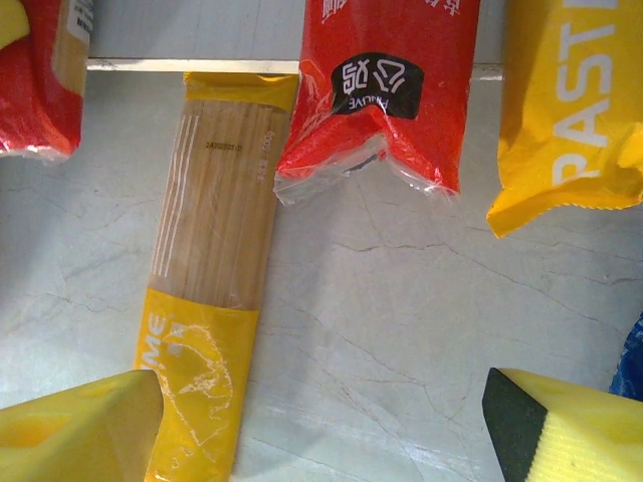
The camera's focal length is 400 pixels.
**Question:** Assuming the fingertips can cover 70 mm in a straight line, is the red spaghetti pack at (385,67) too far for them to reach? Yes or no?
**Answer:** Yes

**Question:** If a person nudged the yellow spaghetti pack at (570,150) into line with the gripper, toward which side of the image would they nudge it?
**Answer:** Left

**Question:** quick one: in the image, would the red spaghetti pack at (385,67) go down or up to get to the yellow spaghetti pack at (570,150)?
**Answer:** Down

